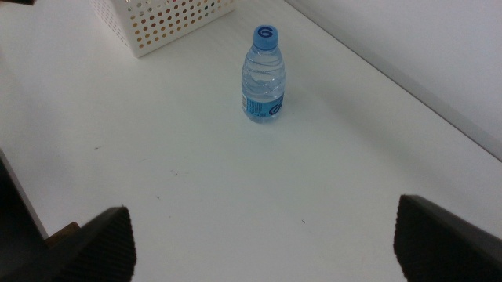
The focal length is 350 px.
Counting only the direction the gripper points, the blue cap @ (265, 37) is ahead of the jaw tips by 37 cm.
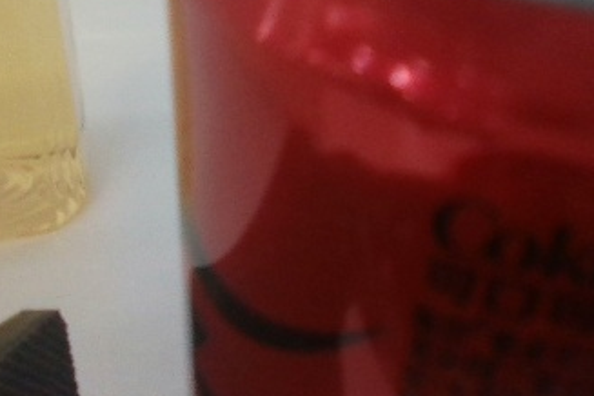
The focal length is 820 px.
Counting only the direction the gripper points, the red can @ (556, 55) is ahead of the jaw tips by 20 cm.
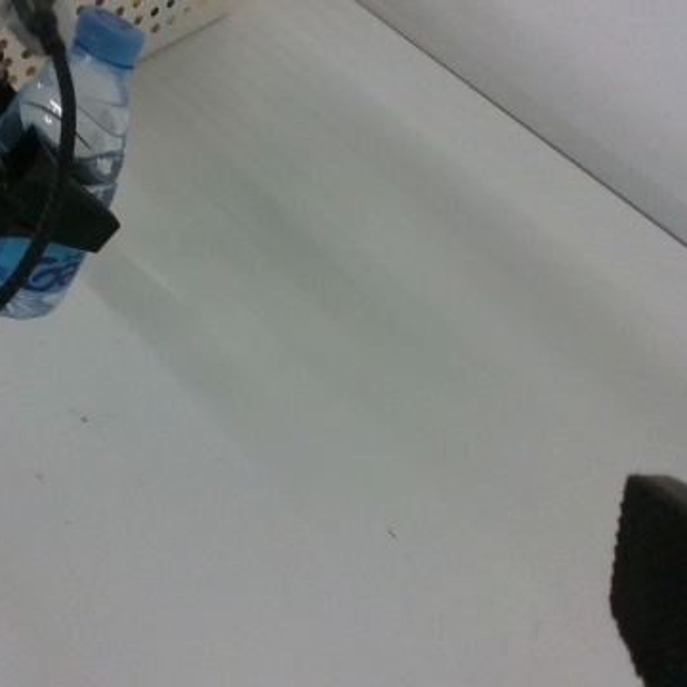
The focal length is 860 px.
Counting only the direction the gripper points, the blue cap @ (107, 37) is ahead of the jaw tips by 32 cm.
